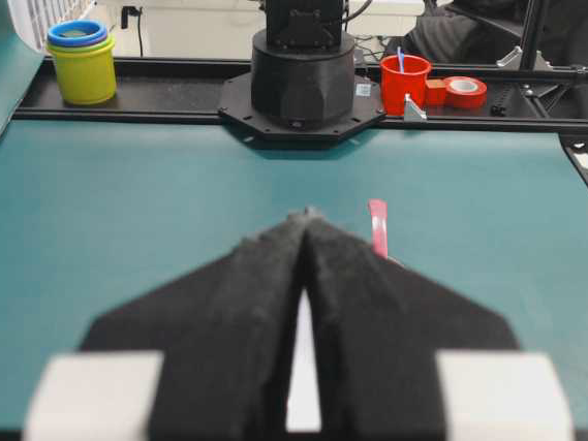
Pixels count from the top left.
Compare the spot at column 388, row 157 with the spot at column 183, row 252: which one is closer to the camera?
the spot at column 183, row 252
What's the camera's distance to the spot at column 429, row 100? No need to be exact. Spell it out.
eighty-four centimetres
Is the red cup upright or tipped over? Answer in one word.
Upright
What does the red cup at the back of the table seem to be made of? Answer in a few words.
Shiny plastic, it seems.
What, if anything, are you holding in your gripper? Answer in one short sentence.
I don't appear to be holding anything.
